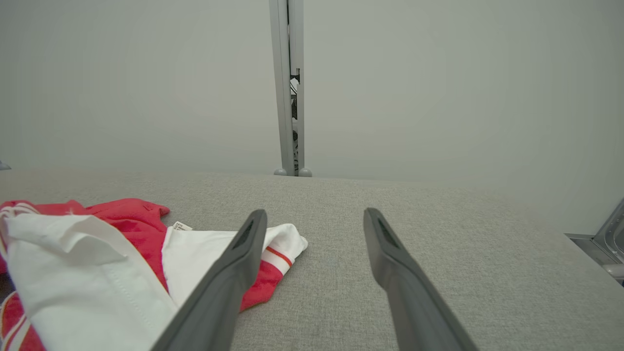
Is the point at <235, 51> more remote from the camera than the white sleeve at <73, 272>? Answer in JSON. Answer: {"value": true}
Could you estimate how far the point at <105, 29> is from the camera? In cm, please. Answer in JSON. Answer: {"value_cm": 54.5}
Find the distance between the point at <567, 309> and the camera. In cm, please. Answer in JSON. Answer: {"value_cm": 20.2}
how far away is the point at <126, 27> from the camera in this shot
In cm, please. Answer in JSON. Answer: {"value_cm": 54.1}
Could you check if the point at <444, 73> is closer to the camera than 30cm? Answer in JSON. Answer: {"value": false}
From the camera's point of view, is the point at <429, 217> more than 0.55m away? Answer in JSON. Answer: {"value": false}
